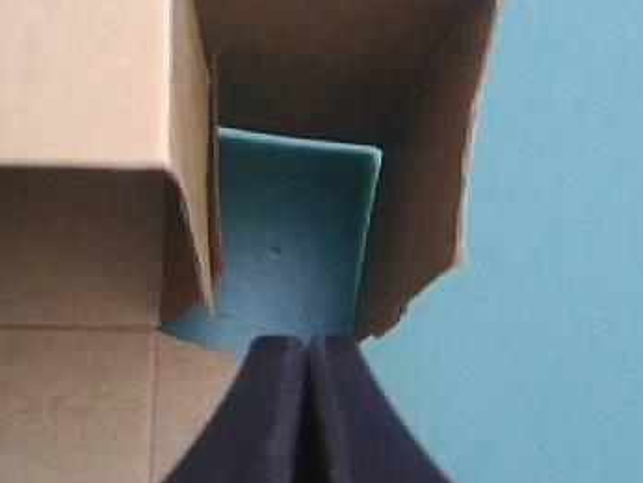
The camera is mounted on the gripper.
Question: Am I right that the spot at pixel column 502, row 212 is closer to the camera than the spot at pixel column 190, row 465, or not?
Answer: no

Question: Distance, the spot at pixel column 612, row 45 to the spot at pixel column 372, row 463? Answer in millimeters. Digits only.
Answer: 448

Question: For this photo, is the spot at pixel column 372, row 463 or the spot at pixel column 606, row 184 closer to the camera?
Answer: spot at pixel column 372, row 463

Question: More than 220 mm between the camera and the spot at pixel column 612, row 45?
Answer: yes

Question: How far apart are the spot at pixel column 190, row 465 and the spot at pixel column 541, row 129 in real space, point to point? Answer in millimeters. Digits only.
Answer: 412

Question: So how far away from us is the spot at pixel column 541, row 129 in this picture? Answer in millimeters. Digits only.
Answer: 473

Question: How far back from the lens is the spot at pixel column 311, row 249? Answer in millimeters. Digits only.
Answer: 427

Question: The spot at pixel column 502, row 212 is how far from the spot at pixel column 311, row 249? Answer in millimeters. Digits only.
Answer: 100

